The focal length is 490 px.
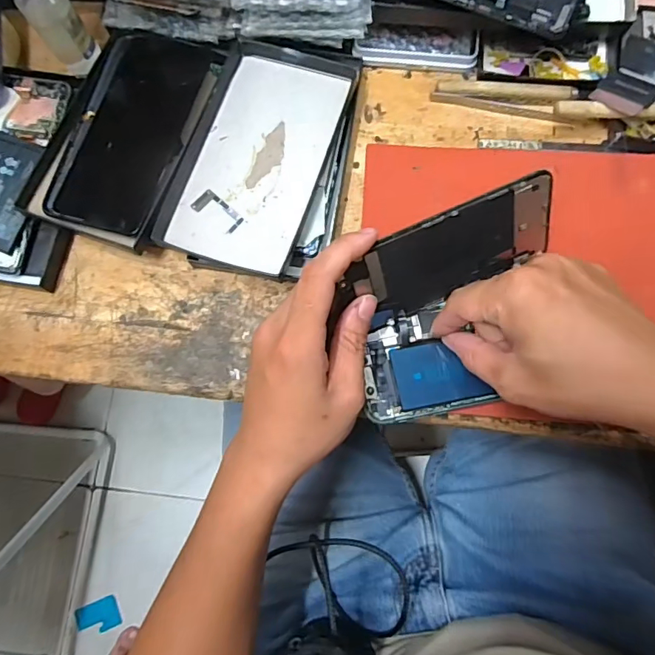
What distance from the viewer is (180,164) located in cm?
36.3

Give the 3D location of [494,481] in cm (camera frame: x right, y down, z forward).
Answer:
(17.0, 15.8, 49.8)

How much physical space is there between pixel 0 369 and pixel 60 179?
14.7cm

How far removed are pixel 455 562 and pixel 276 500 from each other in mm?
247

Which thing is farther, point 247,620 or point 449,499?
point 449,499

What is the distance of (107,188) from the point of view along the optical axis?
41.8 cm

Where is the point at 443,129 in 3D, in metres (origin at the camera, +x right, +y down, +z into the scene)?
(0.093, -0.158, 0.388)

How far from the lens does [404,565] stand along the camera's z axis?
1.493 feet

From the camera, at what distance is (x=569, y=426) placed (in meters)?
0.33

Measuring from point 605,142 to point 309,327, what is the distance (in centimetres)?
28.6

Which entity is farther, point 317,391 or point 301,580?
point 301,580

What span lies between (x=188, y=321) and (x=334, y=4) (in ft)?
0.82

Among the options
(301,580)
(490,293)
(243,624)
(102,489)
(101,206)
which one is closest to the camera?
(490,293)

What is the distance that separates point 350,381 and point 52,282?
24.0 cm

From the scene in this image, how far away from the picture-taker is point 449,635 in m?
0.38

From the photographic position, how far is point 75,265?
0.37 m

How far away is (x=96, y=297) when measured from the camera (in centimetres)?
36.5

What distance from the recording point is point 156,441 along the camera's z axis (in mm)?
1020

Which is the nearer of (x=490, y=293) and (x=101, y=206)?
(x=490, y=293)

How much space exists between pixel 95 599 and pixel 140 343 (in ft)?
2.77

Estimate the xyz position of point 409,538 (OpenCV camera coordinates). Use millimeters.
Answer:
(80, 206, 476)

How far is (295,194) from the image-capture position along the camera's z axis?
0.36 metres

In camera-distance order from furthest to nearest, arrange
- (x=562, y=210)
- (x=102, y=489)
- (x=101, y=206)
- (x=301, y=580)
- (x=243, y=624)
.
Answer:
(x=102, y=489) → (x=301, y=580) → (x=101, y=206) → (x=562, y=210) → (x=243, y=624)
